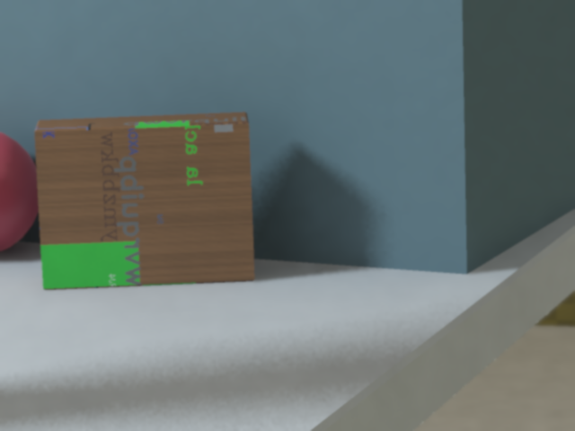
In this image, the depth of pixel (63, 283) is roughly 97.3 cm.
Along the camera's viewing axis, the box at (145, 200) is 96.7 cm out.
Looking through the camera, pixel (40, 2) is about 103.9 cm away.
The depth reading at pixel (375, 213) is 99.0 cm.
